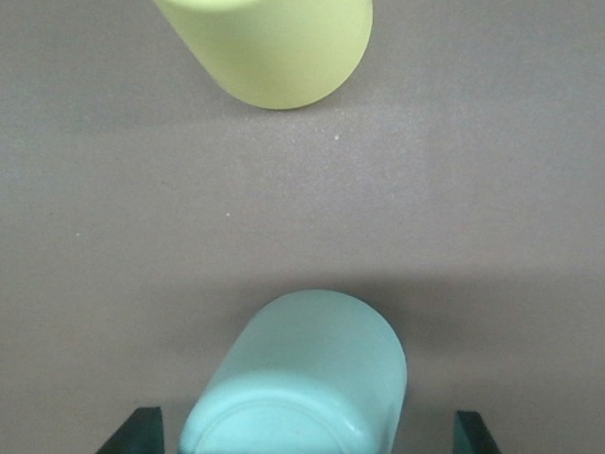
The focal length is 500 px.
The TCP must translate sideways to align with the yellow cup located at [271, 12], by 0.010 meters to the left.
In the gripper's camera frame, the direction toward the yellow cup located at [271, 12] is up.
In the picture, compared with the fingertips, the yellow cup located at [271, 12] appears higher.
